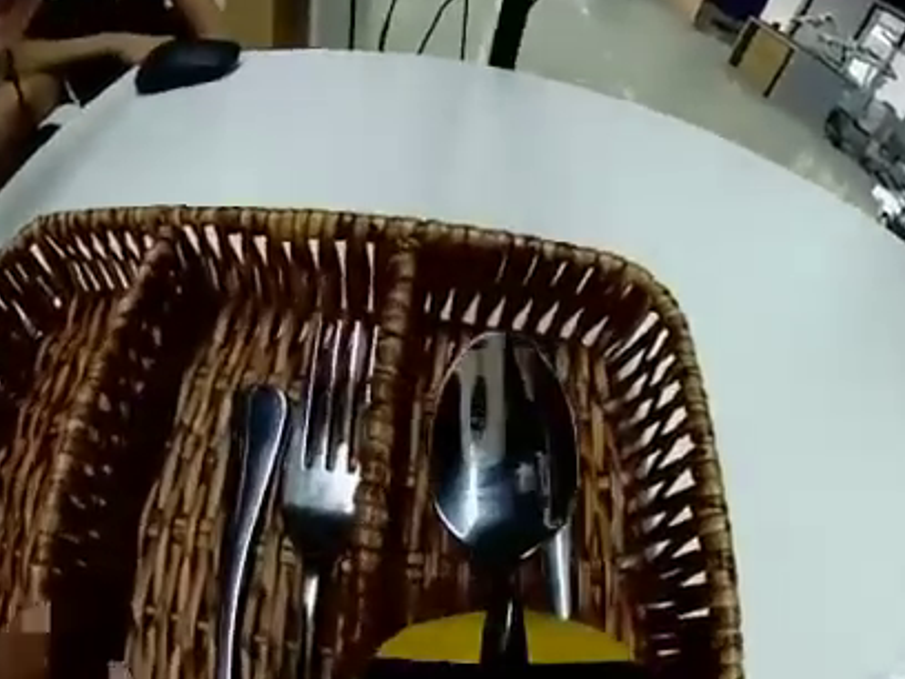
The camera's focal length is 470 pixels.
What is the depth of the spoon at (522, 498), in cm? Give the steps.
Real span: about 3.9 cm
Edge pixels: (435, 498), (573, 498)
Span in the image = 573 - 435 = 138 px
Depth = focal length * real span / span in the image = 470 * 3.9 / 138 = 13.3 cm
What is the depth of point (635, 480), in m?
0.17
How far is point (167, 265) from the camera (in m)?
0.13
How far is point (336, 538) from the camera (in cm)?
13.6
